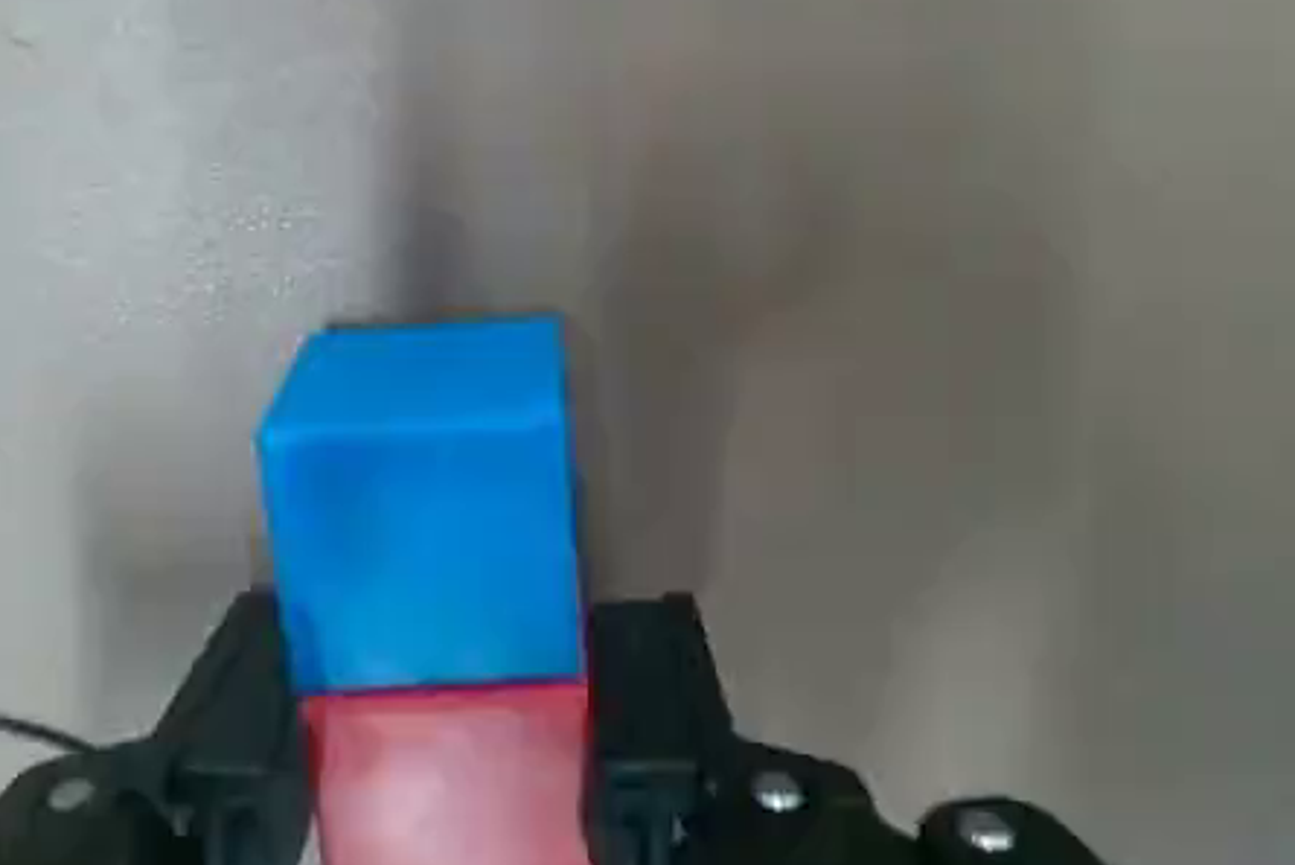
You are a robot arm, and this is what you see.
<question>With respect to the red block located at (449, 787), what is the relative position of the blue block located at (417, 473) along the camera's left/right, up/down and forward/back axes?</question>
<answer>Left by 0.3 centimetres, up by 3.6 centimetres, back by 0.2 centimetres.</answer>
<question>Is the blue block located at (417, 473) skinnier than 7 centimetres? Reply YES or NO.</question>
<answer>YES.</answer>
